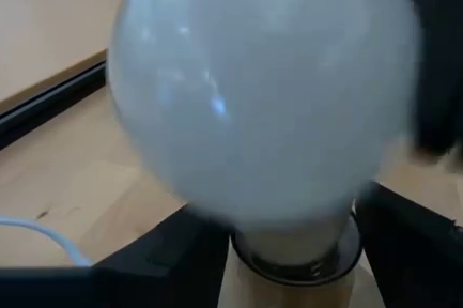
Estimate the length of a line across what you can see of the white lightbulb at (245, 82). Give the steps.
True span ≈ 5.2 cm
Edges: (109, 82), (413, 82)
Span in pixels = 413 - 109 = 304 px
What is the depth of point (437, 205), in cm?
22.4
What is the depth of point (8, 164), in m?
0.261
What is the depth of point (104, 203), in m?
0.226
